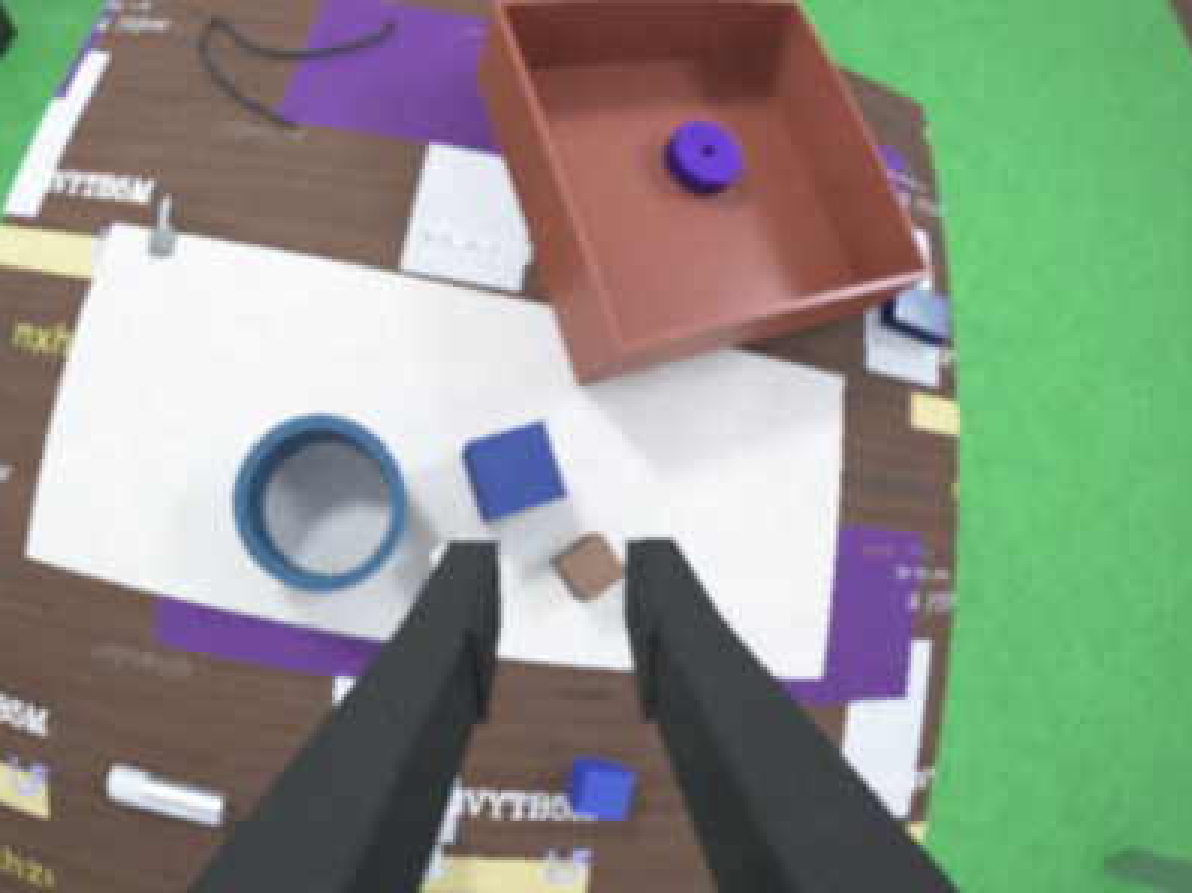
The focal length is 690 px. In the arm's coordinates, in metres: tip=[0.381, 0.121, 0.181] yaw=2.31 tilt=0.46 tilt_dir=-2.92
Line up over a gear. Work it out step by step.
Gear: at (701, 158)
Spot straight below the gripper: (448, 562)
Gap right in the image ≈ 0.171 m
Gap up in the image ≈ 0.273 m
Image right, in the arm's axes = (cos(yaw), sin(yaw)) = (cos(2.31), sin(2.31)) = (-0.674, 0.739)
Image up, in the arm's axes = (-sin(yaw), cos(yaw)) = (-0.739, -0.674)
Move = gap right * image right + gap up * image up = 0.171 * (-0.674, 0.739) + 0.273 * (-0.739, -0.674) = (-0.317, -0.058) m
Goal = tip + move = (0.381, 0.121) + (-0.317, -0.058) = (0.064, 0.063) m
Length of the move = sqrt((-0.317)^2 + (-0.058)^2) = 0.322 m
Lined up before moving (within 0.02 m)? 0.322 >= 0.02, so no
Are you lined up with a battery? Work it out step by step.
Battery: at (167, 794)
Spot straight below the gripper: (448, 562)
Gap right in the image ≈ -0.168 m
Gap up in the image ≈ -0.142 m
Image right, in the arm's axes = (cos(yaw), sin(yaw)) = (cos(2.31), sin(2.31)) = (-0.674, 0.739)
Image up, in the arm's axes = (-sin(yaw), cos(yaw)) = (-0.739, -0.674)
Move = gap right * image right + gap up * image up = -0.168 * (-0.674, 0.739) + (-0.142) * (-0.739, -0.674) = (0.218, -0.028) m
Goal = tip + move = (0.381, 0.121) + (0.218, -0.028) = (0.599, 0.093) m
Length of the move = sqrt(0.218^2 + (-0.028)^2) = 0.220 m
Lined up (within 0.02 m)? 0.220 >= 0.02, so no
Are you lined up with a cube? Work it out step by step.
Cube: at (514, 472)
Spot straight below the gripper: (448, 562)
Gap right in the image ≈ 0.034 m
Gap up in the image ≈ 0.048 m
Image right, in the arm's axes = (cos(yaw), sin(yaw)) = (cos(2.31), sin(2.31)) = (-0.674, 0.739)
Image up, in the arm's axes = (-sin(yaw), cos(yaw)) = (-0.739, -0.674)
Move = gap right * image right + gap up * image up = 0.034 * (-0.674, 0.739) + 0.048 * (-0.739, -0.674) = (-0.058, -0.007) m
Goal = tip + move = (0.381, 0.121) + (-0.058, -0.007) = (0.323, 0.114) m
Length of the move = sqrt((-0.058)^2 + (-0.007)^2) = 0.058 m
Lined up (within 0.02 m)? 0.058 >= 0.02, so no
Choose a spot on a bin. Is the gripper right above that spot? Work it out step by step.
Bin: at (668, 233)
Spot straight below the gripper: (448, 562)
Gap right in the image ≈ 0.149 m
Gap up in the image ≈ 0.220 m
Image right, in the arm's axes = (cos(yaw), sin(yaw)) = (cos(2.31), sin(2.31)) = (-0.674, 0.739)
Image up, in the arm's axes = (-sin(yaw), cos(yaw)) = (-0.739, -0.674)
Move = gap right * image right + gap up * image up = 0.149 * (-0.674, 0.739) + 0.220 * (-0.739, -0.674) = (-0.263, -0.038) m
Goal = tip + move = (0.381, 0.121) + (-0.263, -0.038) = (0.118, 0.083) m
Length of the move = sqrt((-0.263)^2 + (-0.038)^2) = 0.266 m
Lined up (within 0.02 m)? 0.266 >= 0.02, so no
